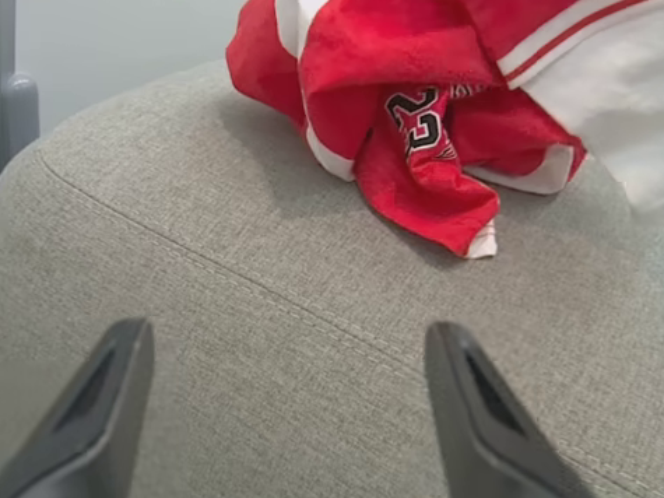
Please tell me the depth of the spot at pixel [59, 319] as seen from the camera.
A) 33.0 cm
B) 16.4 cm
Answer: A) 33.0 cm
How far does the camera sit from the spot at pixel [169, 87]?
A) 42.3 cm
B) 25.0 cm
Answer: A) 42.3 cm
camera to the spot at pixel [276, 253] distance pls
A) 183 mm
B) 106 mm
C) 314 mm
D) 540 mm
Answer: C) 314 mm
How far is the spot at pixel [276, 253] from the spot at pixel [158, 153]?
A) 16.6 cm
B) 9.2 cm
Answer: B) 9.2 cm
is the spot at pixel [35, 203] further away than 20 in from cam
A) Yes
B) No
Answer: B) No
